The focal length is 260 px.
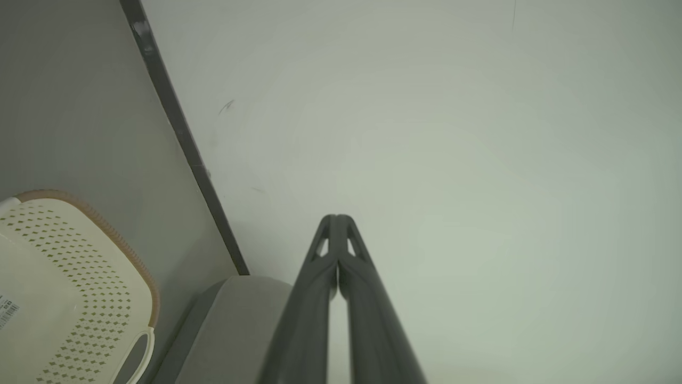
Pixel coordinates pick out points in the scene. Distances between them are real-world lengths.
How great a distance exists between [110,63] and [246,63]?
296 mm

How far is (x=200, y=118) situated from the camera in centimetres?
73.1

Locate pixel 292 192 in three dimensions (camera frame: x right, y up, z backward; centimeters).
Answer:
(-15.1, -2.0, -83.9)

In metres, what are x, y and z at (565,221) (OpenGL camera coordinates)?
(0.747, -0.115, -0.846)

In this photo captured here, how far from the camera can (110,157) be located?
1.853ft

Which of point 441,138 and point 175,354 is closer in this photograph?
point 175,354

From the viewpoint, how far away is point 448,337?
1.178 m

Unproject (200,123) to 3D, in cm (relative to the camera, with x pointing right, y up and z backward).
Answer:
(-39.9, 17.9, -73.9)

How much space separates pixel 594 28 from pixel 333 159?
2.356 feet

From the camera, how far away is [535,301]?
103.6 cm

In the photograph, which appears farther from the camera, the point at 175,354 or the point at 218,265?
the point at 218,265

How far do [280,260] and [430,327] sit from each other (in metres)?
0.729

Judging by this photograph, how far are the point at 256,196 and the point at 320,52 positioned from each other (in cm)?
47.5

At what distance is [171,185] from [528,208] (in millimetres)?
1110

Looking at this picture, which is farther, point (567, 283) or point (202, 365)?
point (567, 283)

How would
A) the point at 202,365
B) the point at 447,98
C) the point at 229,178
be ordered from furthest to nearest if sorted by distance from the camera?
the point at 229,178 > the point at 447,98 > the point at 202,365

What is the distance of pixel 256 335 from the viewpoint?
2.050ft

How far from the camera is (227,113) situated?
28.44 inches

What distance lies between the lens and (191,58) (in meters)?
0.656

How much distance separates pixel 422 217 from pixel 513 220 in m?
0.302

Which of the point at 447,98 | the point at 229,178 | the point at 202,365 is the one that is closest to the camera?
the point at 202,365

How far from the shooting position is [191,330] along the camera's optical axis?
0.623 m

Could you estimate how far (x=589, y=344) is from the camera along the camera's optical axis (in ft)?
3.794
